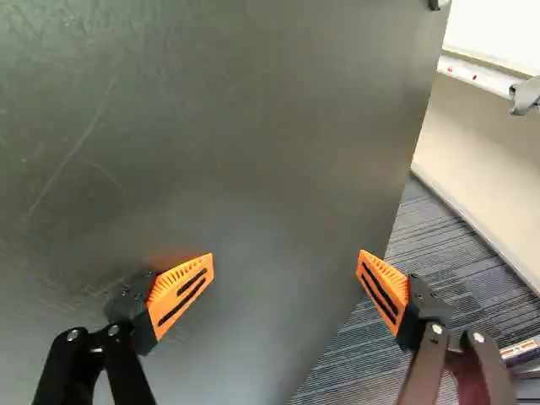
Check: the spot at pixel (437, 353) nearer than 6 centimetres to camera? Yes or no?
No.

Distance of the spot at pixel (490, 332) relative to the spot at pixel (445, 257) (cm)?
32.4 centimetres.

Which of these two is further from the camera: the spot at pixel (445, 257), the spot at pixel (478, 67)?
The spot at pixel (445, 257).

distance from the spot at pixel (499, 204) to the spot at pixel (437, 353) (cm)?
118.6 centimetres.

